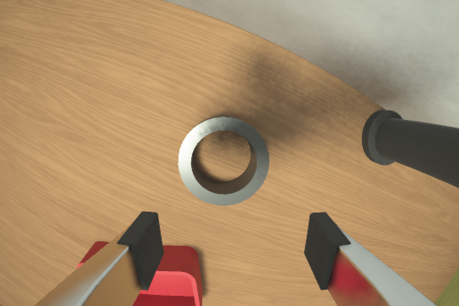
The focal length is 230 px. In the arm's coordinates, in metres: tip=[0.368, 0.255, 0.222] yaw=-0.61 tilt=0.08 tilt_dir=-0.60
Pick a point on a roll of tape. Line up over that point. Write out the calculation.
Roll of tape: at (225, 188)
Going straight down, the gripper lands at: (221, 155)
Gap right in the picture ≈ 0.004 m
Gap up in the picture ≈ -0.037 m
Picture right, in the arm's axes = (cos(yaw), sin(yaw)) = (cos(-0.61), sin(-0.61)) = (0.820, -0.573)
Picture up, in the arm's axes = (-sin(yaw), cos(yaw)) = (0.573, 0.820)
Move = gap right * picture right + gap up * picture up = 0.004 * (0.820, -0.573) + (-0.037) * (0.573, 0.820) = (-0.018, -0.033) m
New position = tip + move = (0.368, 0.255) + (-0.018, -0.033) = (0.350, 0.222) m
Distance to move = sqrt((-0.018)^2 + (-0.033)^2) = 0.038 m
Lined up before the move (within 0.02 m)? 0.038 >= 0.02, so no
